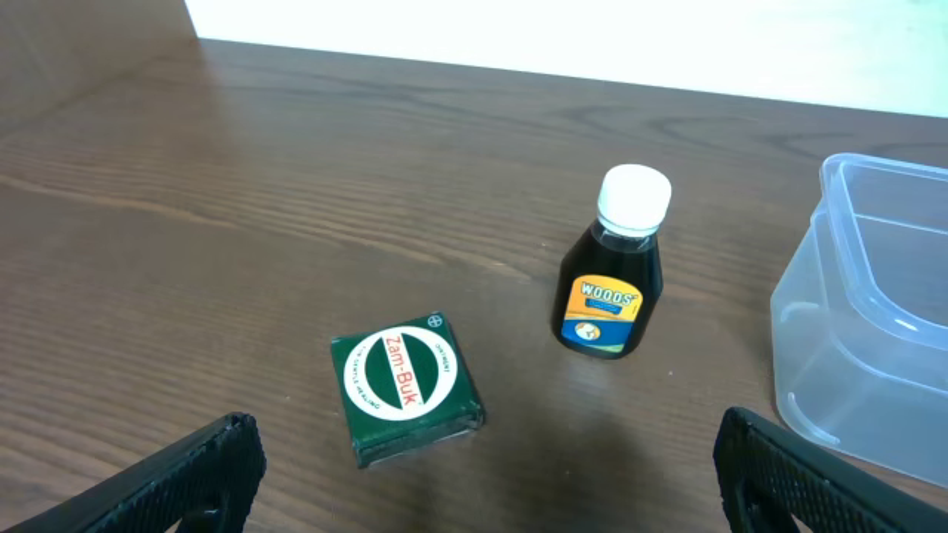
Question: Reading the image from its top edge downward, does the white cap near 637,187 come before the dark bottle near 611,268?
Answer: yes

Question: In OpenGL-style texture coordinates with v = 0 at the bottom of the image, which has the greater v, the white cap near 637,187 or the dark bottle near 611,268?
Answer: the white cap

